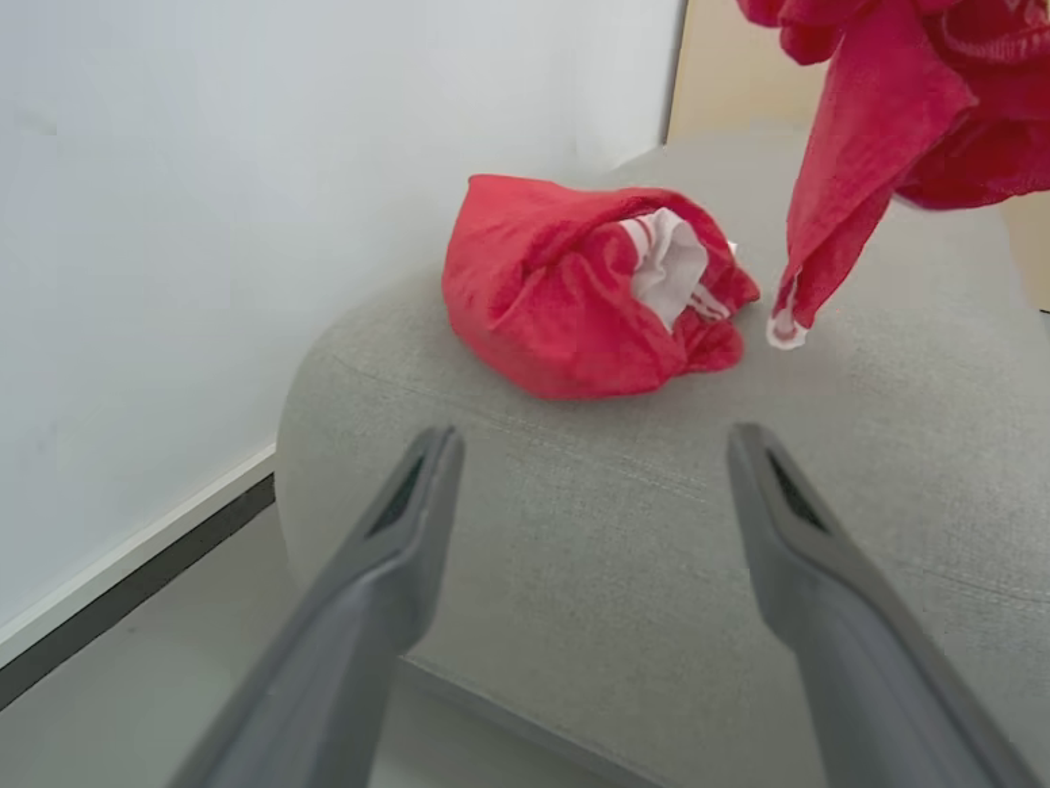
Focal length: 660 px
Query: The red garment located at (550, 317): how long?
Result: About 20.3 centimeters
Query: Does the red garment located at (550, 317) measure less than 7 centimeters from side to side? (yes/no)
Result: No
Query: Now find how far the red garment located at (550, 317) is from the grey seat located at (597, 642).
Result: About 19.7 centimeters
